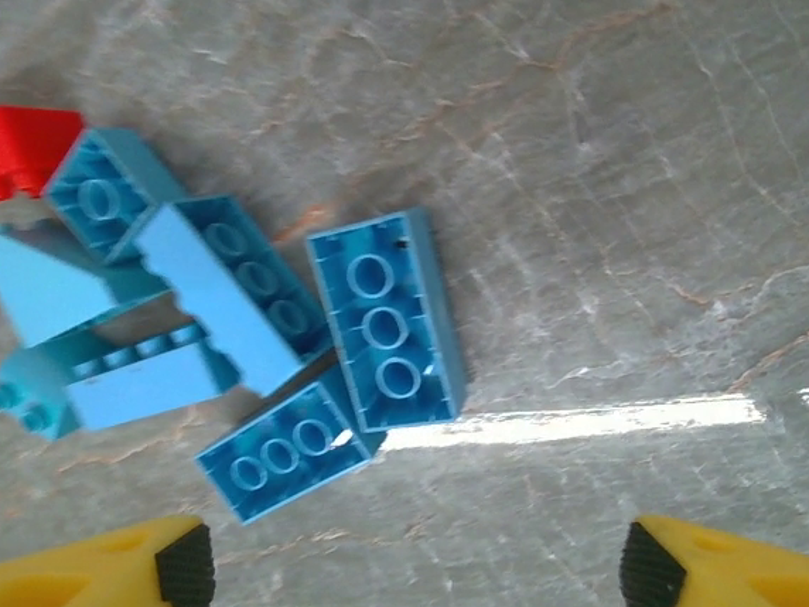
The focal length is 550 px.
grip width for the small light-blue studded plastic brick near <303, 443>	3.0 centimetres
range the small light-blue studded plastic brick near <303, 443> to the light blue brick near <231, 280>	6.0 centimetres
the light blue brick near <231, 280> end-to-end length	6.2 centimetres
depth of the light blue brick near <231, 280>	16.3 centimetres
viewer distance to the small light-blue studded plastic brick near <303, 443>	18.6 centimetres
